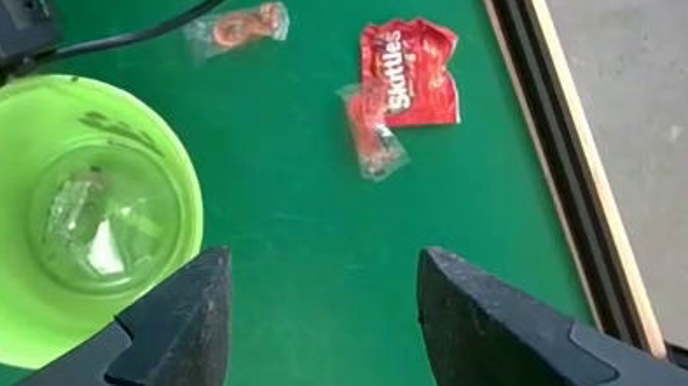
Prompt: Is the straight-line separation between the green cup at (x=56, y=124) and the gripper's fingertips more than 160 mm? Answer yes or no.
Response: yes

Prompt: Is the straight-line distance from the robot's fingertips to the red packet at (x=405, y=46) more than 200 mm? Answer yes or no.
Response: yes

